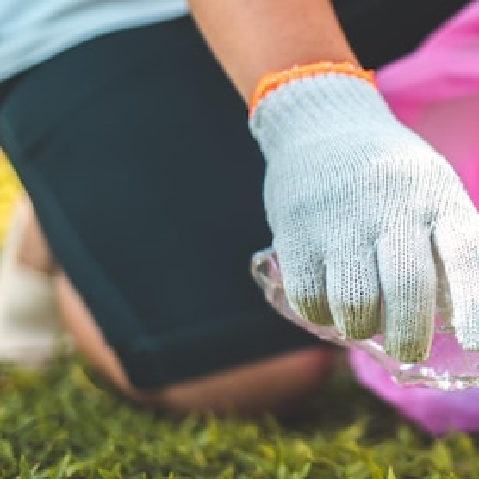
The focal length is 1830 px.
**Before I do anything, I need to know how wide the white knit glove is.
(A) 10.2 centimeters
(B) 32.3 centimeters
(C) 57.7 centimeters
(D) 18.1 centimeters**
A

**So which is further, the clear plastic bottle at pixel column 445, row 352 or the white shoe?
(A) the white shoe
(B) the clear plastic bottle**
A

